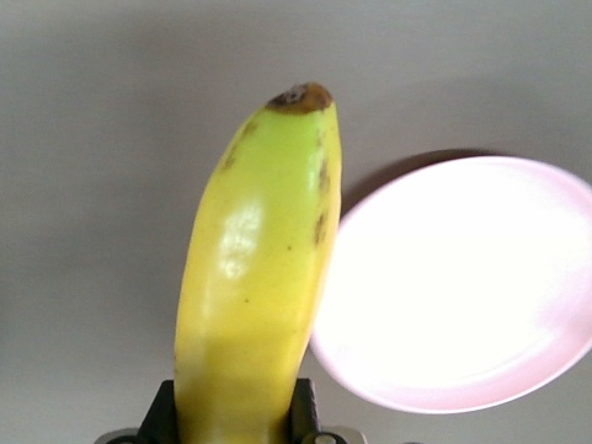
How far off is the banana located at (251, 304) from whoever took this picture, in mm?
113

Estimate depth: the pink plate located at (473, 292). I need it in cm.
33.2

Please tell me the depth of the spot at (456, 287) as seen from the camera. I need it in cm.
32.9

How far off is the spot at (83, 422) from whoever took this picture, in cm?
38.6

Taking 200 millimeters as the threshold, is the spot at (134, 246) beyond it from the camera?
yes

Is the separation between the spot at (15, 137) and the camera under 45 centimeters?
yes

